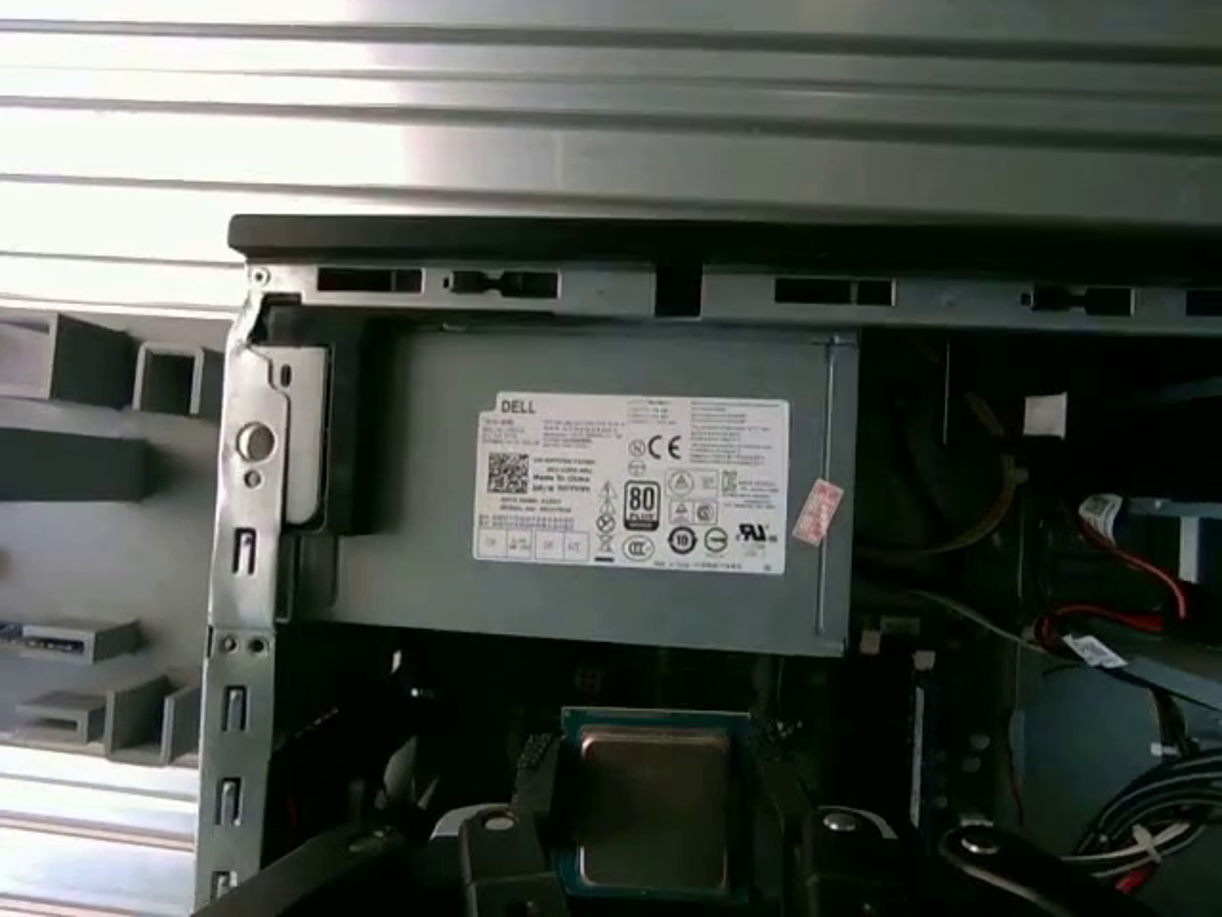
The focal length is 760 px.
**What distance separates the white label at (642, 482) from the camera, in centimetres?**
18.8 centimetres

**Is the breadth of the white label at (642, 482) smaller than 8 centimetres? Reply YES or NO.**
YES

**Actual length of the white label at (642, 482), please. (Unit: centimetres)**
7.7 centimetres

